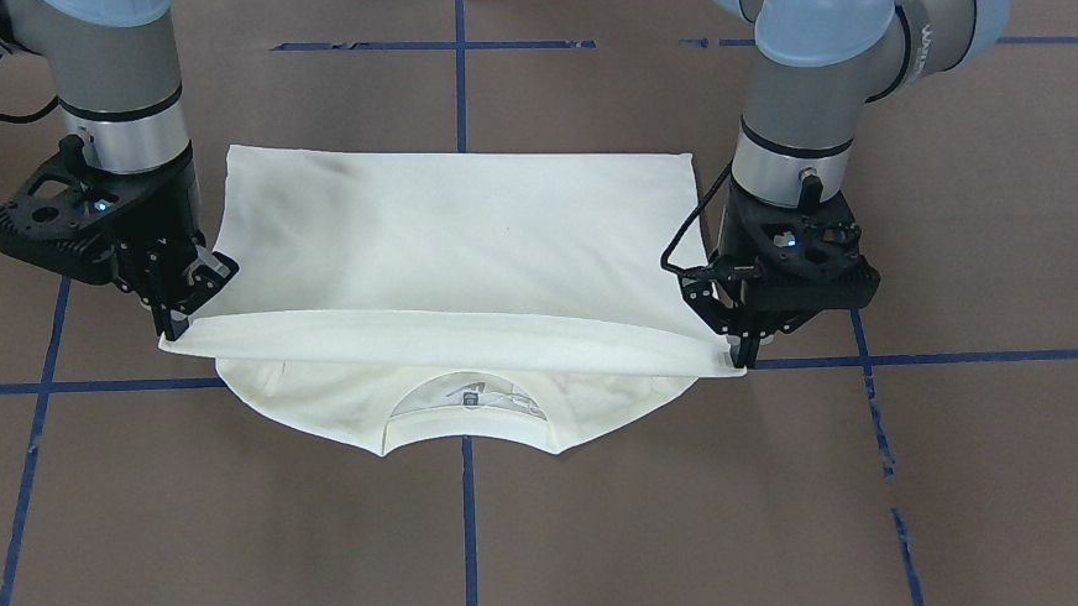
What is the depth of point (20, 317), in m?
0.839
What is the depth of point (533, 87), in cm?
97.5
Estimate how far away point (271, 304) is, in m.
0.835
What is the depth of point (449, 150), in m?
0.926
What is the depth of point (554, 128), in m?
0.961
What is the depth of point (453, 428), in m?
0.809
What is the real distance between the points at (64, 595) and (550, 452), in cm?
43.9
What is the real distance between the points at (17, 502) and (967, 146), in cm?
103.8
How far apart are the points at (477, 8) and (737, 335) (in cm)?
53.7
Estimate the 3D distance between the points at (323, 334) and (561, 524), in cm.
27.7
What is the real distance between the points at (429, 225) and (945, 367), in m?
0.540
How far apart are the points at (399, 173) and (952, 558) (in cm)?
64.5
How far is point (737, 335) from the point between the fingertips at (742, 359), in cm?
3.7
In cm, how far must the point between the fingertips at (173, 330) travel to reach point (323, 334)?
12.1
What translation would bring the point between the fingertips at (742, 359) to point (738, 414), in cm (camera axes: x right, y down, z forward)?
2.3, 6.6, 10.3
